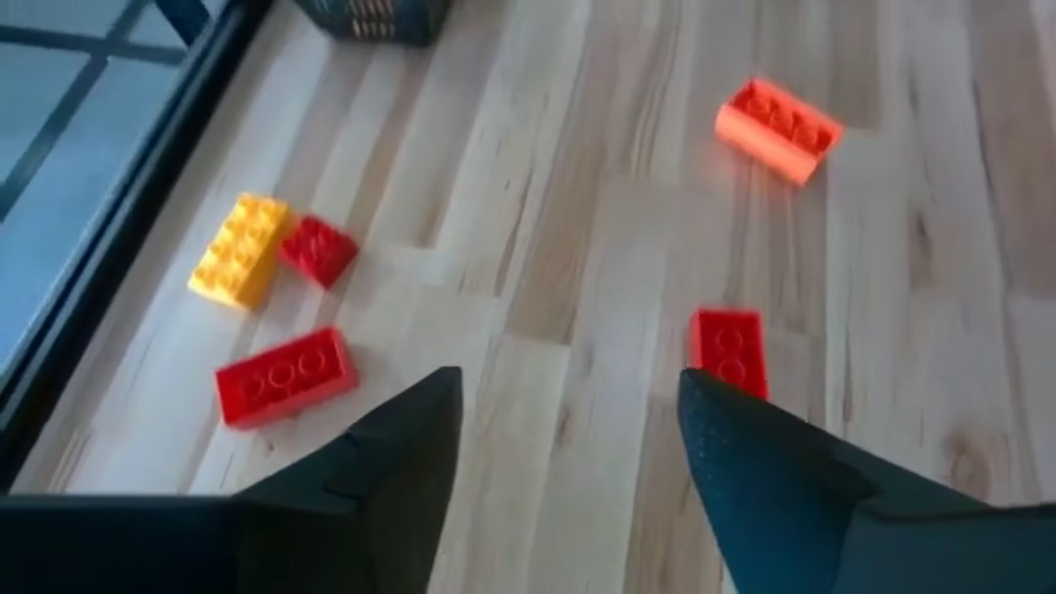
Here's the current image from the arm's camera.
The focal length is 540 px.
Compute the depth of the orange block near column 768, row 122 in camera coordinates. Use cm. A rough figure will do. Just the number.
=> 32
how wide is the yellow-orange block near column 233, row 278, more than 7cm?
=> No.
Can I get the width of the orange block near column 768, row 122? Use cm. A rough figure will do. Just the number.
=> 4
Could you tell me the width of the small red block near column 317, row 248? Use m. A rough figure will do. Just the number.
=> 0.03
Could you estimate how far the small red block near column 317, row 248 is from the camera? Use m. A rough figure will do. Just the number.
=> 0.30
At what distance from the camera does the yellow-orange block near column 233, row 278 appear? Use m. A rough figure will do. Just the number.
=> 0.30
